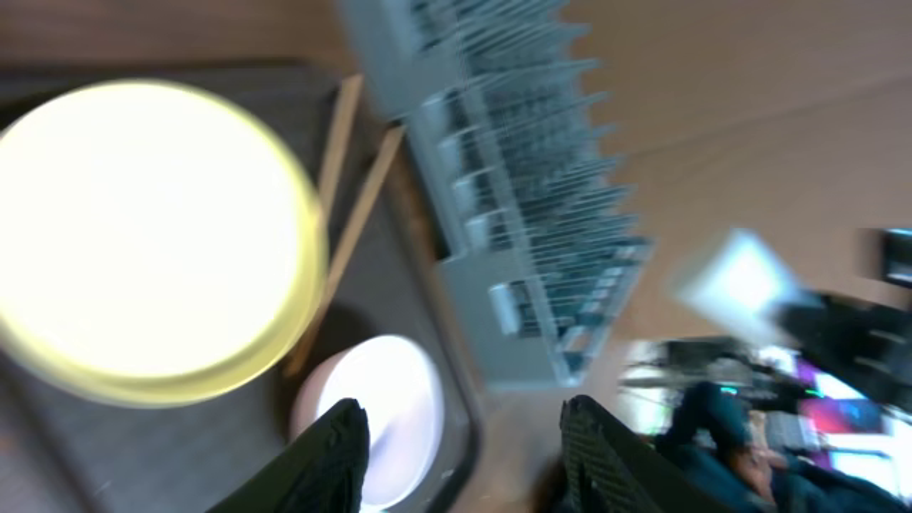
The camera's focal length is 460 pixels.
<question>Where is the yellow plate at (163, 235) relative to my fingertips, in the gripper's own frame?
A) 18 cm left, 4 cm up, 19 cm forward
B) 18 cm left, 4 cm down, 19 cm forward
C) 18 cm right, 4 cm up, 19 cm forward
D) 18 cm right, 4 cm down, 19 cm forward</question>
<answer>B</answer>
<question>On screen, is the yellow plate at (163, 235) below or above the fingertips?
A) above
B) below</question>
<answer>A</answer>
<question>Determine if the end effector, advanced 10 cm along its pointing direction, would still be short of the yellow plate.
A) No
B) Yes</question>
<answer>B</answer>
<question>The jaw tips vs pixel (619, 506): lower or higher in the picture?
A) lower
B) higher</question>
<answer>B</answer>
